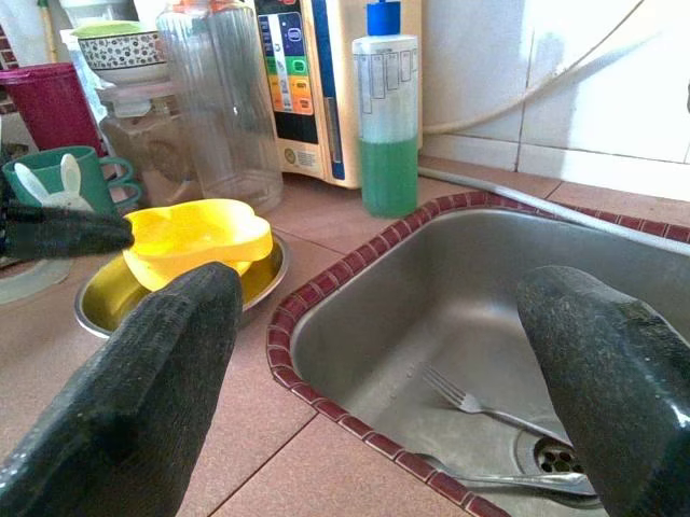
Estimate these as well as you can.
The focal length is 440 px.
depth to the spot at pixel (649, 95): 0.426 metres
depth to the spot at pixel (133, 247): 0.356 metres
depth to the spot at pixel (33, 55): 0.795 metres
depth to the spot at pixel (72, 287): 0.405 metres
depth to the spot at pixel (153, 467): 0.062 metres
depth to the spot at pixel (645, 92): 0.427 metres
